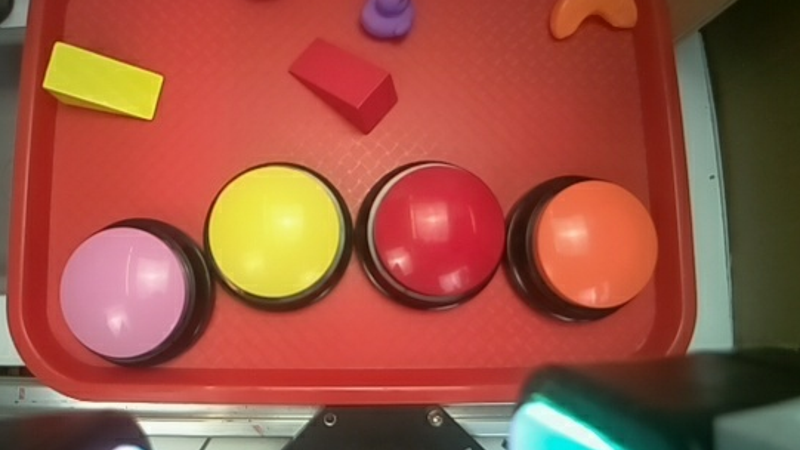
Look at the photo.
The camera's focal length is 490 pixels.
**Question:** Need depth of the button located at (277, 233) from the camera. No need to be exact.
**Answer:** Estimated at 26 cm.

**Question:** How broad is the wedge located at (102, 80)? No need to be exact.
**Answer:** 3 cm wide.

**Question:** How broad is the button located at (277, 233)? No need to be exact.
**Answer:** I'd say 8 cm.

